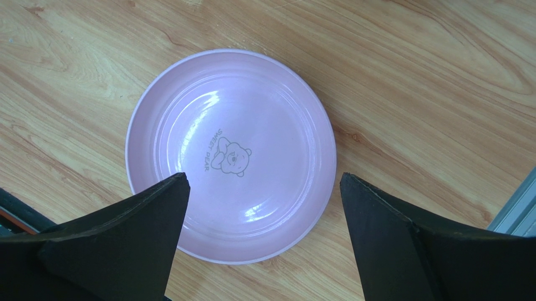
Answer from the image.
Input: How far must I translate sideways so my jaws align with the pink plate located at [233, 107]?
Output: Approximately 3.0 centimetres left.
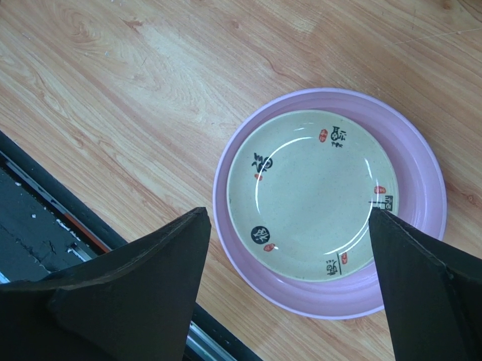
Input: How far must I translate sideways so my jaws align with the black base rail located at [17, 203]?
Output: Approximately 33.4 centimetres left.
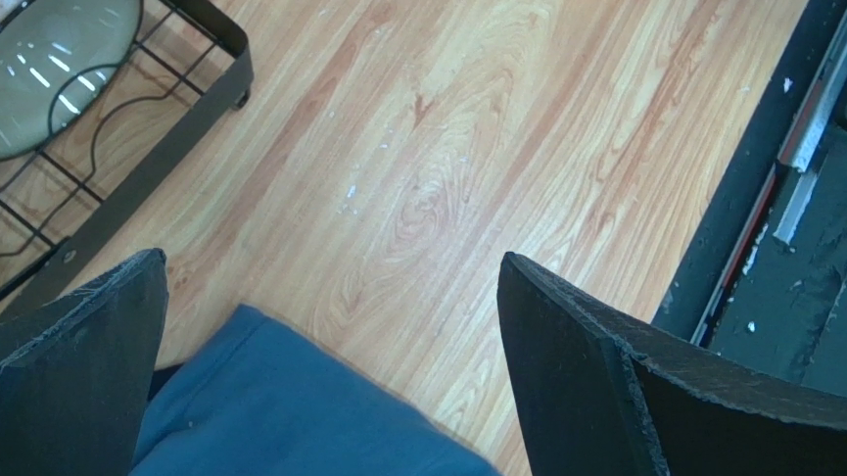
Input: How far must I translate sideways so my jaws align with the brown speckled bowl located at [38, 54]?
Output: Approximately 16.5 centimetres left.
